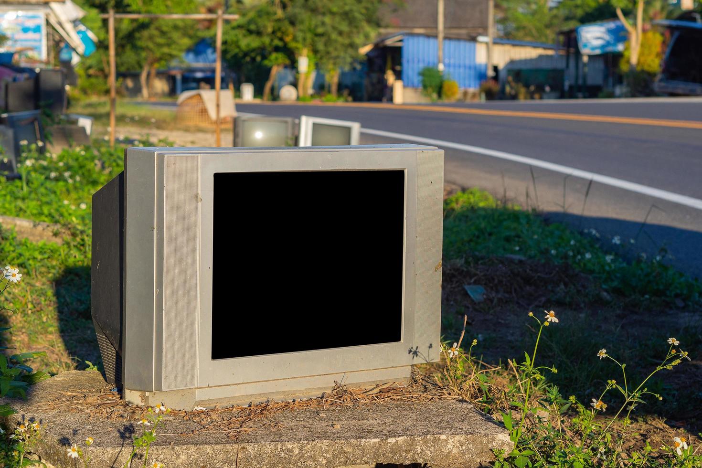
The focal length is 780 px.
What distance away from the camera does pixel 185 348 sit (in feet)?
8.30

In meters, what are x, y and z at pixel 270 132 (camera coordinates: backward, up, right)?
(-8.78, 1.14, -0.91)

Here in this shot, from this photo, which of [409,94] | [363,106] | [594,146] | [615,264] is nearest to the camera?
[615,264]

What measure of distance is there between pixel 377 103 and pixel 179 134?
12034mm

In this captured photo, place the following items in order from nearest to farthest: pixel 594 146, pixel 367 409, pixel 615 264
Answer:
1. pixel 367 409
2. pixel 615 264
3. pixel 594 146

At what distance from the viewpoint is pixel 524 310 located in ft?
17.3

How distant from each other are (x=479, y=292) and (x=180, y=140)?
32.2 ft

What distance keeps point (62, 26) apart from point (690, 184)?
22.0 metres

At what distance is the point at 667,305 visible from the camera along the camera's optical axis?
529 centimetres

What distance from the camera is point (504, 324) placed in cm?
500

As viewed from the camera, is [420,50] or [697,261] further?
[420,50]

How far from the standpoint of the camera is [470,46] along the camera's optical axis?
46.2 metres

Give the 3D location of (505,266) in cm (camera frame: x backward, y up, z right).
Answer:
(-578, -24, 114)

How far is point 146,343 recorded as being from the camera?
2516mm

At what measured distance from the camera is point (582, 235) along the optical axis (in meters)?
6.86

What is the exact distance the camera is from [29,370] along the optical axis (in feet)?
9.88

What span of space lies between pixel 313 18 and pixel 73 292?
37792 mm

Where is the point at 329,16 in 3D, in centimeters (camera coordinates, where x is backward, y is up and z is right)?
(-4134, 1152, -113)

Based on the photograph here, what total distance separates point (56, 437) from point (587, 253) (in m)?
4.60

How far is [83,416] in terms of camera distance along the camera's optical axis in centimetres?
260

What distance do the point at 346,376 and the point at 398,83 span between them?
111ft

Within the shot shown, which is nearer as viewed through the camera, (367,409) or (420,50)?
(367,409)

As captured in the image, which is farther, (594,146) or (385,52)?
(385,52)
